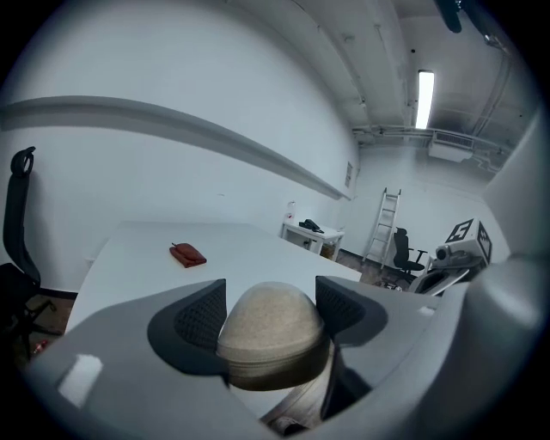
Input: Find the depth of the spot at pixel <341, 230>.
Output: About 3.27m from the camera.
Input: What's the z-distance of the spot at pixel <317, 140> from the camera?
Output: 1.54m from the camera.
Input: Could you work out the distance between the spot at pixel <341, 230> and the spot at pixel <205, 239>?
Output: It's about 3.41m.
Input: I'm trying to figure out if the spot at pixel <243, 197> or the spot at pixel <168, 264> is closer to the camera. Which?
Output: The spot at pixel <168, 264>, I think.
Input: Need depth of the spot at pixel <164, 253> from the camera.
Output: Somewhere near 0.41m.
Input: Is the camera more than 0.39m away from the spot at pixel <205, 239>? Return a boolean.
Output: true
